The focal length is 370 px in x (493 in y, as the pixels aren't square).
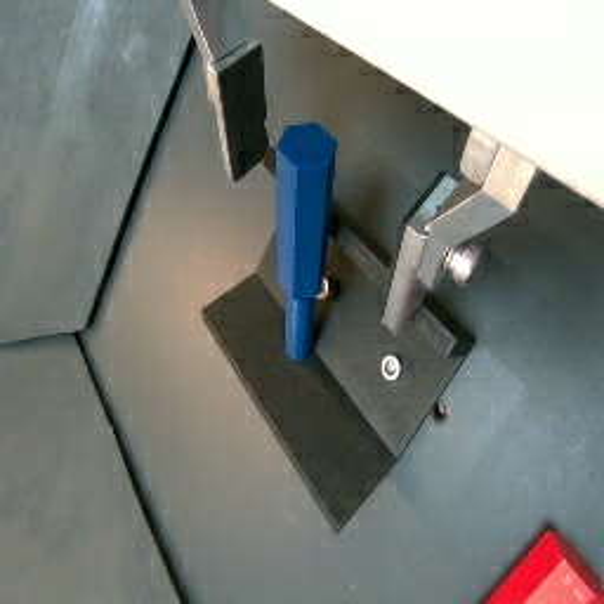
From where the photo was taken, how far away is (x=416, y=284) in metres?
0.12

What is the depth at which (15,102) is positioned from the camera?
11.63 inches

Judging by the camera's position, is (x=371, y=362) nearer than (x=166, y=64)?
Yes

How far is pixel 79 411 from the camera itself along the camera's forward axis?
329 mm

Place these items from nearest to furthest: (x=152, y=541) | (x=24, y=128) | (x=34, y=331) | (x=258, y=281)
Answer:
(x=258, y=281)
(x=152, y=541)
(x=24, y=128)
(x=34, y=331)

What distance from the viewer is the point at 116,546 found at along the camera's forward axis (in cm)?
27.8

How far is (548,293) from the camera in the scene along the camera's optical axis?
15.7 cm

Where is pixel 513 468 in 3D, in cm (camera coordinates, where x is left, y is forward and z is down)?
(-9.6, 16.0, 5.5)

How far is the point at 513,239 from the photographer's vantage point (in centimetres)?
16.5

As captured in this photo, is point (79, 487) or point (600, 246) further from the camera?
point (79, 487)

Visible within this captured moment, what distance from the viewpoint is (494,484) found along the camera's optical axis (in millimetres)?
164

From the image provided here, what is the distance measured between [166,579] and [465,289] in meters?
0.25

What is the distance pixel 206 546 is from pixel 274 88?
244mm

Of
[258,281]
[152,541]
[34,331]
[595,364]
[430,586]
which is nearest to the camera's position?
[595,364]

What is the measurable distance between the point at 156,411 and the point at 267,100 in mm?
200

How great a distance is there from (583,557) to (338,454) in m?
0.10

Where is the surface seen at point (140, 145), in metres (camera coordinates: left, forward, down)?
(0.130, 0.308, -0.099)

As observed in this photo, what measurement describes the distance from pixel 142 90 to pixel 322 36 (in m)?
0.16

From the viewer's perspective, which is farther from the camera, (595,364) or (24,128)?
(24,128)

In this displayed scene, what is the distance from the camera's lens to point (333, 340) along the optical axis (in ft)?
0.67

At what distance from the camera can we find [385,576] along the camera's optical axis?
0.619 feet

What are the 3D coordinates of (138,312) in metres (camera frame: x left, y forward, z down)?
(0.137, 0.319, 0.007)

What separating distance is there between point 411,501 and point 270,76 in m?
0.21
